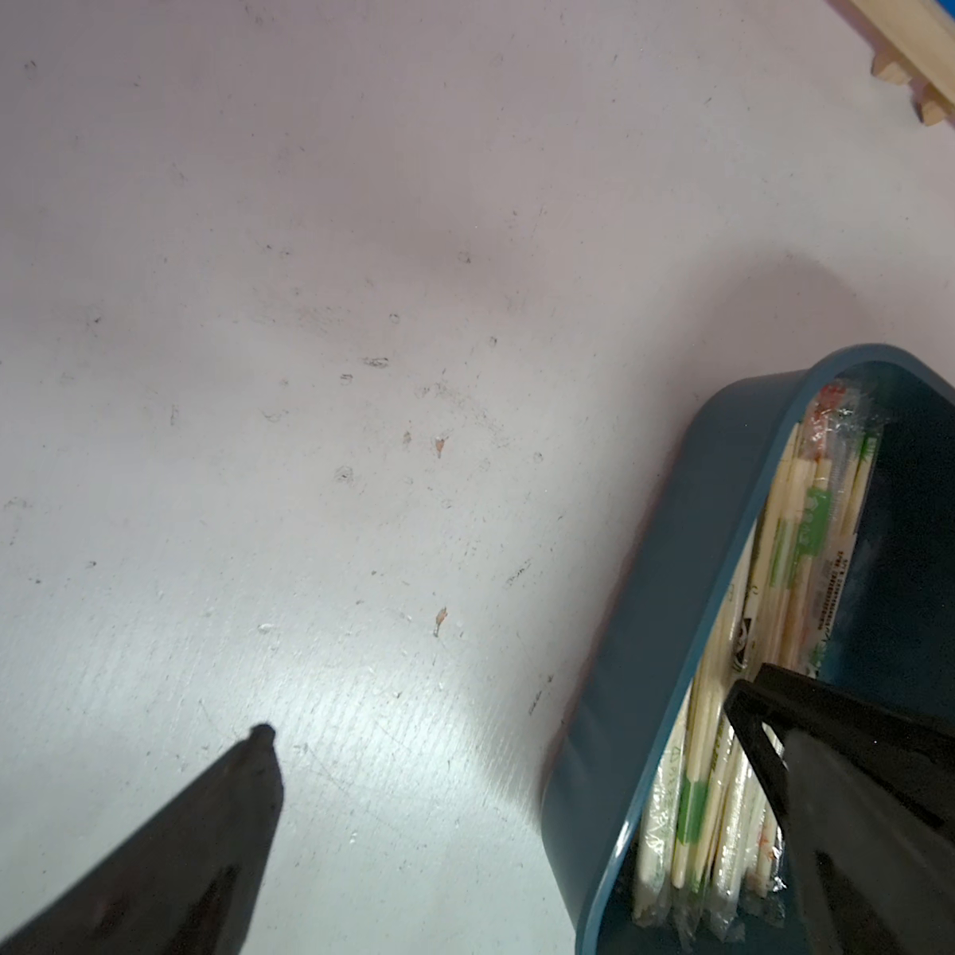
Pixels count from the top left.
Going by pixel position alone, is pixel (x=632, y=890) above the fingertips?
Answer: No.
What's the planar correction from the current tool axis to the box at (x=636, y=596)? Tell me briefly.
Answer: The gripper should go 4.6cm to the right and 5.1cm down.
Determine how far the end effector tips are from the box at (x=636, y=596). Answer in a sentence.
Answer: From the end effector fingertips to the box at (x=636, y=596) it is 12.8cm.
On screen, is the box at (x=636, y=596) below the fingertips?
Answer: No.
